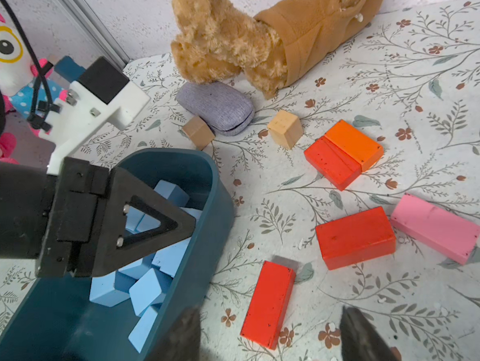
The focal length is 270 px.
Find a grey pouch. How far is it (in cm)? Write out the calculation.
Pixel: (215, 107)
Edge pixels: (204, 119), (230, 86)
Size in pixels = √((230 - 204)² + (119 - 86)²) = 42 px
Actual size ≈ 5.8 cm
Depth = focal length · actual size / size in pixels = 270 · 5.8 / 42 = 37.3 cm
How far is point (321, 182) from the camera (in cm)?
29.8
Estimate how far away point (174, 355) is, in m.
0.072
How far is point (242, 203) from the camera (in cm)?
32.0
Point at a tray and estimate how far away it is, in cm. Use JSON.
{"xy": [53, 335], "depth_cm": 27.9}
